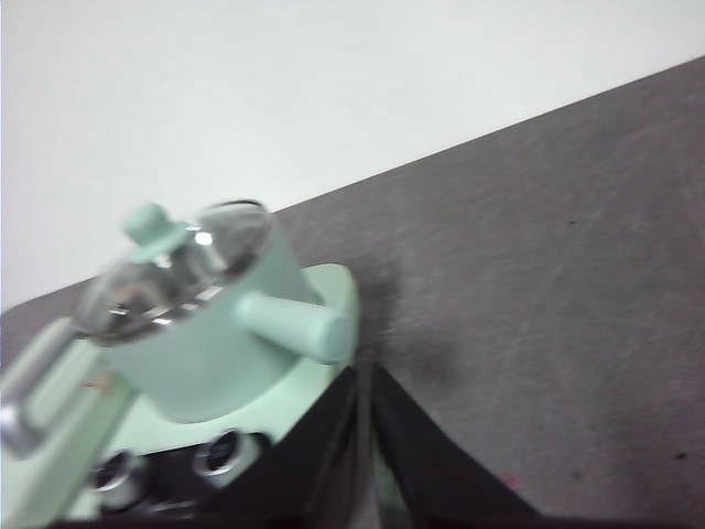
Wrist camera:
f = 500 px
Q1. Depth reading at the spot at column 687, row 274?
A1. Close to 0.352 metres.

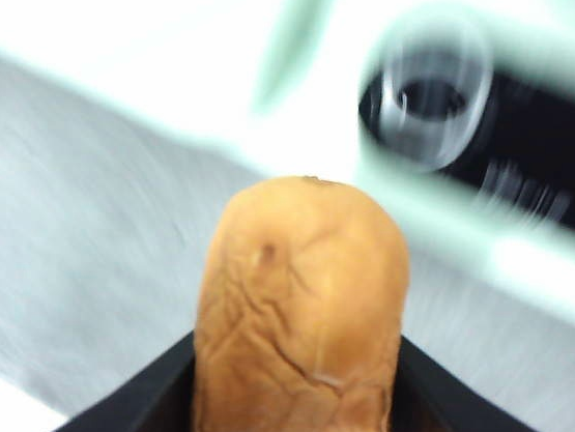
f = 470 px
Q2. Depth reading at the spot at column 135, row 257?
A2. Close to 0.279 metres.

